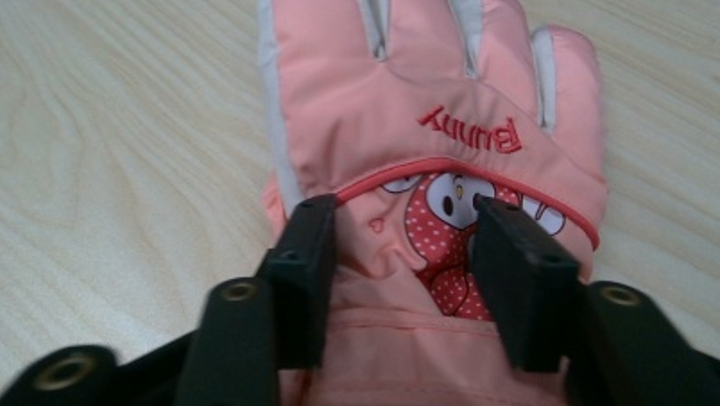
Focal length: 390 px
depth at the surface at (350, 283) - 9.1 centimetres
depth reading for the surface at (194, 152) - 14.4 centimetres
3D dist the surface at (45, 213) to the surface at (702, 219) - 22.2 centimetres
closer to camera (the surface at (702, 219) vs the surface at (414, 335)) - the surface at (414, 335)
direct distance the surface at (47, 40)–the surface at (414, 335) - 19.7 centimetres
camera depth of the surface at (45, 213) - 13.8 centimetres
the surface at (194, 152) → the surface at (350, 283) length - 8.7 centimetres
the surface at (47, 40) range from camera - 16.8 centimetres
